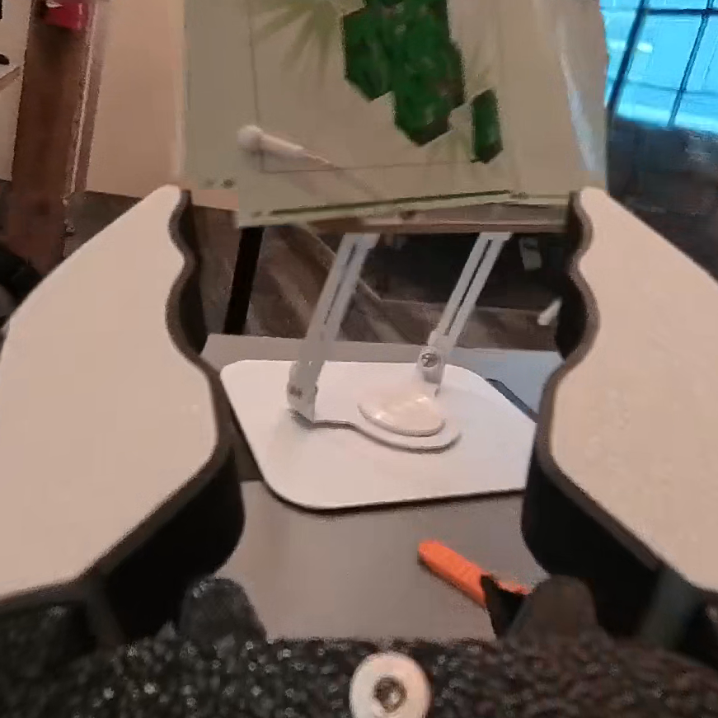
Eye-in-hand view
Relative to the camera, the surface at <605, 515> sits at a depth of 7.0 cm.
The camera's distance to the surface at <283, 307> comes out to 270.1 cm.
The straight-line distance between the surface at <283, 307> and the surface at <221, 67> is 245.2 cm.
Measured in 3D, the distance from the surface at <195, 400> to the surface at <605, 515> is 4.7 cm.
As the crow flies, the surface at <657, 337> to the surface at <123, 578> is 6.9 cm.
From the viewpoint of this photo, the surface at <221, 67> is 26.4 cm away.
In this image, the depth of the surface at <195, 400> is roughly 8.2 cm.
The camera's distance to the surface at <123, 578> comes out to 6.9 cm.
